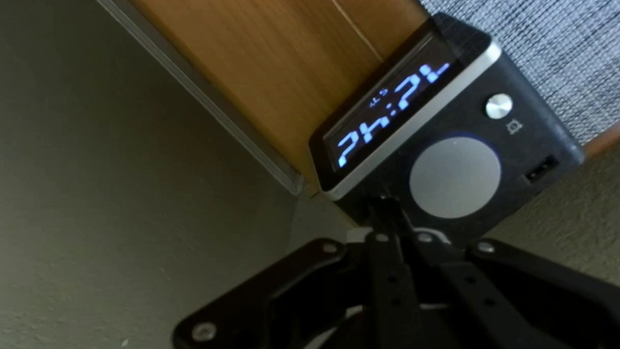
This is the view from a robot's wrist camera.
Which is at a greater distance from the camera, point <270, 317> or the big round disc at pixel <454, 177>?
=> The big round disc at pixel <454, 177>, by depth.
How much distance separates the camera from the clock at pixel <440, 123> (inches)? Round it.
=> Its depth is about 6 inches.
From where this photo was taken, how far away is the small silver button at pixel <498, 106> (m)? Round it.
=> The depth is 0.15 meters.
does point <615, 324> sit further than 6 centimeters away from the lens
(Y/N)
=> Y
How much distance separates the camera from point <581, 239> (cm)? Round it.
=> Depth: 29 centimeters.
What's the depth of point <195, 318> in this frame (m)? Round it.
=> Close to 0.09 meters.
